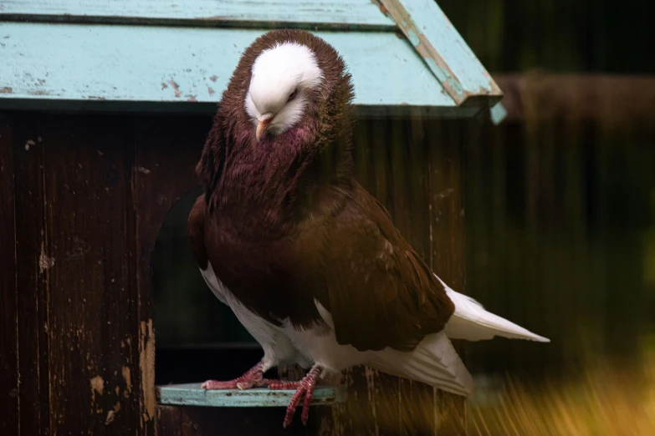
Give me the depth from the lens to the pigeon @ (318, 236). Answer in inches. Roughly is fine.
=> 34 in.
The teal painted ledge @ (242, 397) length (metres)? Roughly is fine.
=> I make the teal painted ledge @ (242, 397) about 0.16 m.
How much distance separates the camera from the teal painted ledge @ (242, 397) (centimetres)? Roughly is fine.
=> The depth is 90 cm.
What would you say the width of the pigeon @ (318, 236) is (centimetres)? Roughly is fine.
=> I'd put it at 15 cm.
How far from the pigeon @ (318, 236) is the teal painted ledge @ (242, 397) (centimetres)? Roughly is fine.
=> I'd say 15 cm.
